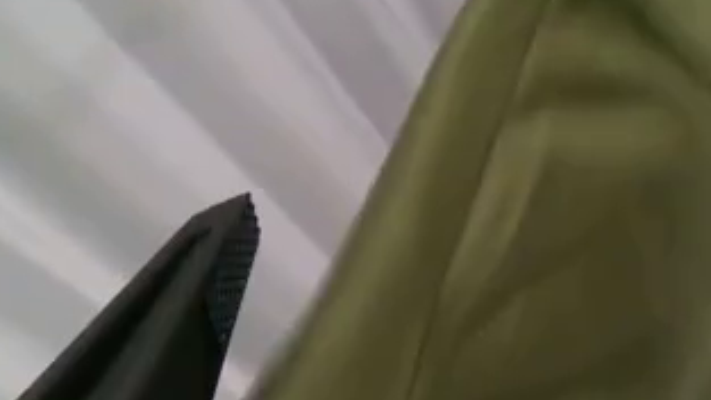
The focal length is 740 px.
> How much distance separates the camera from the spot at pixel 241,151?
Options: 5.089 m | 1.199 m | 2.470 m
1.199 m
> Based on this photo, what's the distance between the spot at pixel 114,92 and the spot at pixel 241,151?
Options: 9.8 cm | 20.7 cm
20.7 cm
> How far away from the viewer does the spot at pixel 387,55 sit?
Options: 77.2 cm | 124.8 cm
124.8 cm
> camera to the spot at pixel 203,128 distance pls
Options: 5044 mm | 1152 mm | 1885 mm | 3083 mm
1152 mm
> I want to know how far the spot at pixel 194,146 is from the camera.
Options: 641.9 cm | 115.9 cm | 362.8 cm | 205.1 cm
115.9 cm
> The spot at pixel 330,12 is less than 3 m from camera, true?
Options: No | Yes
Yes
